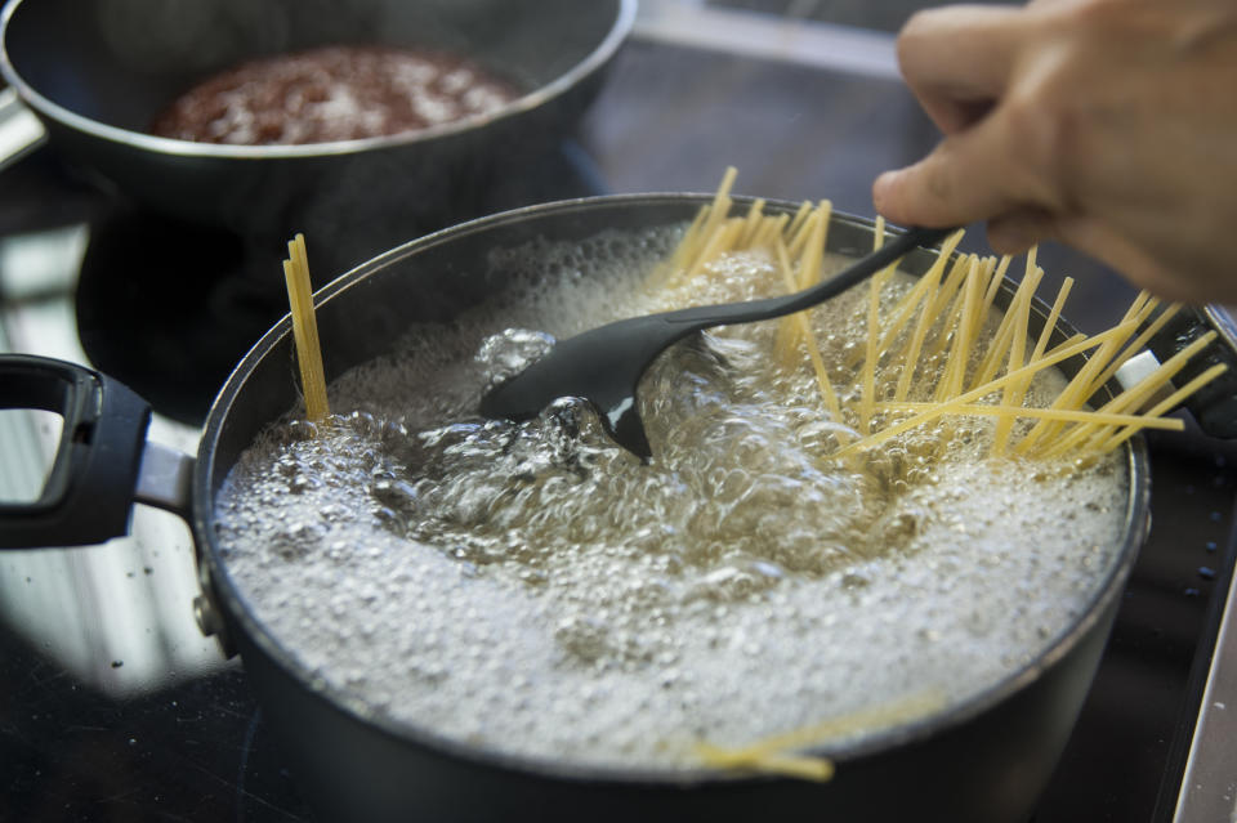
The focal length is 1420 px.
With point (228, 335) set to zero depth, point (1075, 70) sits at -25 cm.
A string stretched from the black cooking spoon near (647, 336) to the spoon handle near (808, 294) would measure 5 cm.
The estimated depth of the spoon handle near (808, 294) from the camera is 38 cm.
